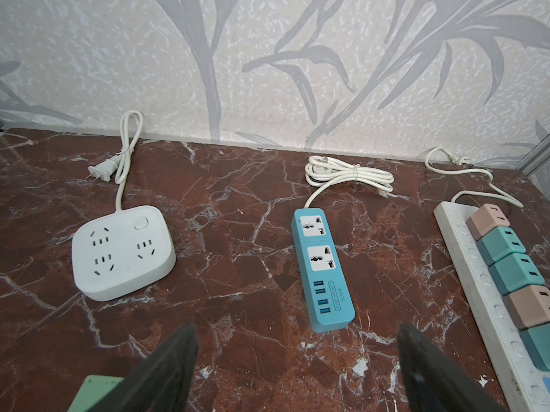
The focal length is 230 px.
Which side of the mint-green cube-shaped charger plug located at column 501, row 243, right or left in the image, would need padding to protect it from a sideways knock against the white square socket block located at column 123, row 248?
Left.
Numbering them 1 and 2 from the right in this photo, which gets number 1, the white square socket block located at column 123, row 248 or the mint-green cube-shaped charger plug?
The mint-green cube-shaped charger plug.
